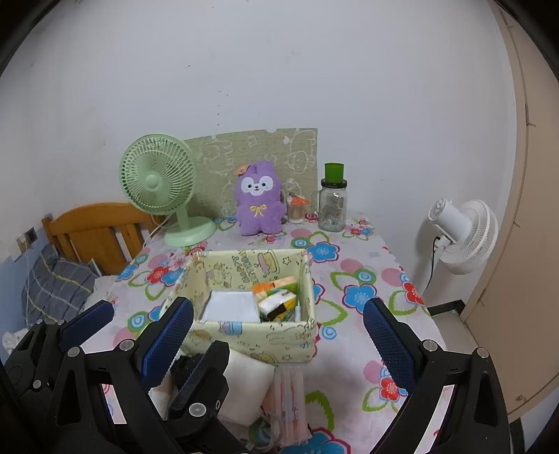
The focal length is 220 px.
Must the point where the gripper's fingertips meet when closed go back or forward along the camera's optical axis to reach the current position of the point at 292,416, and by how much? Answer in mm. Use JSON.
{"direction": "forward", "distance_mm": 46}

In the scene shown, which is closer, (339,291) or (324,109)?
(339,291)

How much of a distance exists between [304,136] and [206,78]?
14.40 inches

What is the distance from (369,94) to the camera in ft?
1.700

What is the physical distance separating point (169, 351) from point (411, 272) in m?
1.033

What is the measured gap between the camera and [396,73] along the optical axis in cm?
46.6

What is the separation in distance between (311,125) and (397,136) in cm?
29.8

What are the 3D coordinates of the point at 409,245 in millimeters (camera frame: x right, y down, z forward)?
(554, 24, 784)

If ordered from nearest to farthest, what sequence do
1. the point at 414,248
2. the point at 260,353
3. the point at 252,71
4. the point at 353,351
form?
the point at 260,353 → the point at 353,351 → the point at 252,71 → the point at 414,248

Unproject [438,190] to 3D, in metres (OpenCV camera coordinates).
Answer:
(0.633, -0.192, 0.661)

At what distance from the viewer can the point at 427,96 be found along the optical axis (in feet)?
1.606

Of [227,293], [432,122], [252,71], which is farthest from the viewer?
[432,122]

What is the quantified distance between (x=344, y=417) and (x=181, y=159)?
1.876 ft

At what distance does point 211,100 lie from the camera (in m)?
0.539

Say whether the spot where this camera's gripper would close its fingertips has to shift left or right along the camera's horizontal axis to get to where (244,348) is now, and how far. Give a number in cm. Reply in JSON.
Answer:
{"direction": "left", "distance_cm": 4.4}

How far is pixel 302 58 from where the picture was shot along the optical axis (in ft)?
1.543

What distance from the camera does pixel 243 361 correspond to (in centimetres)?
23.2

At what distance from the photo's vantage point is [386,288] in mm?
382

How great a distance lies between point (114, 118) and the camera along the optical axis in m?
0.526

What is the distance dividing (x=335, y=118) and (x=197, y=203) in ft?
1.767

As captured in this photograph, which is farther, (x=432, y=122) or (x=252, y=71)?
(x=432, y=122)

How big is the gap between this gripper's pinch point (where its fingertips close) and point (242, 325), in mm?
118

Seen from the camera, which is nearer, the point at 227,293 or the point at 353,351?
the point at 353,351

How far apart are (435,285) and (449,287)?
14.5 centimetres

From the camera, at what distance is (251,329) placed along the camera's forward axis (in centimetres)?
22.3

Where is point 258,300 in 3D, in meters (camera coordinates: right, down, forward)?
(-0.029, 0.093, 0.316)

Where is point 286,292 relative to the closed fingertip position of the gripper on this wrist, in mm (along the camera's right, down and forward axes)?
(11, 36, 156)
